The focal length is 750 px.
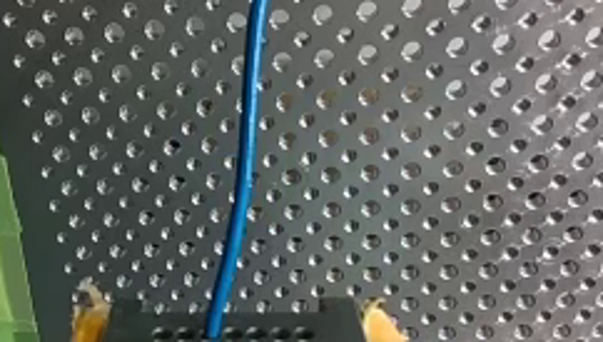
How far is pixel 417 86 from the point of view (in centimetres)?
37.0

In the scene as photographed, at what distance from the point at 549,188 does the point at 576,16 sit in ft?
0.27

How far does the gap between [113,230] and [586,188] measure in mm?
244

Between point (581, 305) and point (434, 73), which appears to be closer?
point (434, 73)

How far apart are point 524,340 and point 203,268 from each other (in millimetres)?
183

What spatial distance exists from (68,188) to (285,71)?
13.5 cm

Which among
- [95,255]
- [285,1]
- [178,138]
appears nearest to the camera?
[285,1]

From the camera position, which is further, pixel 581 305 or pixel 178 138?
pixel 581 305

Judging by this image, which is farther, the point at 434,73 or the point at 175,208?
the point at 175,208

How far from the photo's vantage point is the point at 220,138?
0.38 metres

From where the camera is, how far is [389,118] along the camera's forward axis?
380 millimetres

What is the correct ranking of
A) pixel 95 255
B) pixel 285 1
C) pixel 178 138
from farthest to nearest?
pixel 95 255 → pixel 178 138 → pixel 285 1

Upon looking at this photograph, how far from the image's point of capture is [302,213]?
1.310ft

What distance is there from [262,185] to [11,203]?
14.0 centimetres

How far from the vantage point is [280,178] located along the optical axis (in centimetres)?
39.0

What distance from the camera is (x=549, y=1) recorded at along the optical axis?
13.94 inches

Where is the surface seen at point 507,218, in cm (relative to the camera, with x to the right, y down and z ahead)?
(10.5, 2.5, 39.9)

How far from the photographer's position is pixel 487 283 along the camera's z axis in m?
0.41

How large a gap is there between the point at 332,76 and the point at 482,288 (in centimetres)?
14.4

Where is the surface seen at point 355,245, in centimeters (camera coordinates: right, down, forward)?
(2.9, 4.0, 40.5)

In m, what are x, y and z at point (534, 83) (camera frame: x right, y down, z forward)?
(0.107, -0.040, 0.368)

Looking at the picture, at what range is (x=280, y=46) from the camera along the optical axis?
362 millimetres

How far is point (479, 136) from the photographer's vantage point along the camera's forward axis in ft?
1.24
